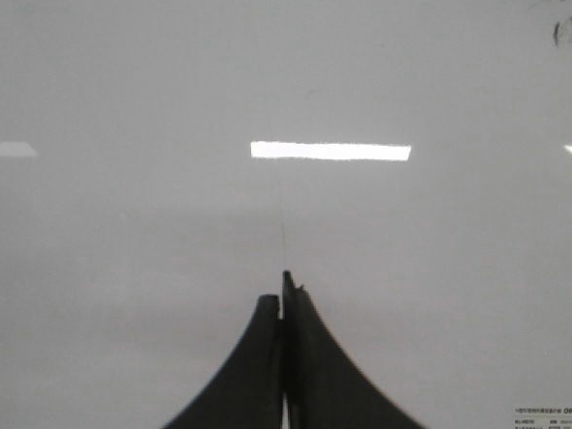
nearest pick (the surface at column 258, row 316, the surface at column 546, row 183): The surface at column 258, row 316
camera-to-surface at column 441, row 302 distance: 0.32 meters
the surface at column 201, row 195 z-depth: 0.32 meters
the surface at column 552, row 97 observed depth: 0.31 meters
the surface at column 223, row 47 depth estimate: 0.31 meters
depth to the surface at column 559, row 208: 0.32 meters
